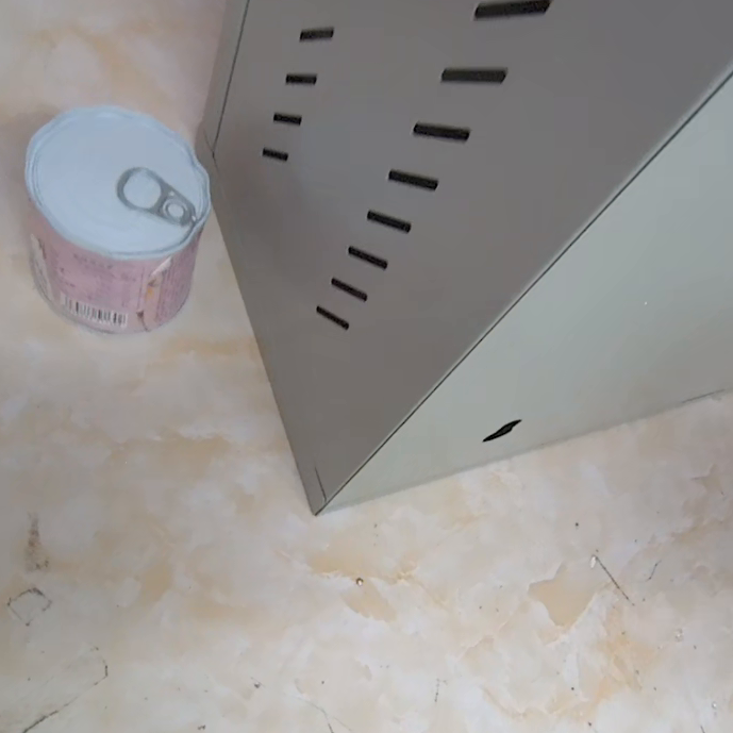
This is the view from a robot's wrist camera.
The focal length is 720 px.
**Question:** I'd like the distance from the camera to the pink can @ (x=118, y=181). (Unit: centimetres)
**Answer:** 31 centimetres

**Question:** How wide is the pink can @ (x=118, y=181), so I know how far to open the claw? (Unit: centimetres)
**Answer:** 7 centimetres

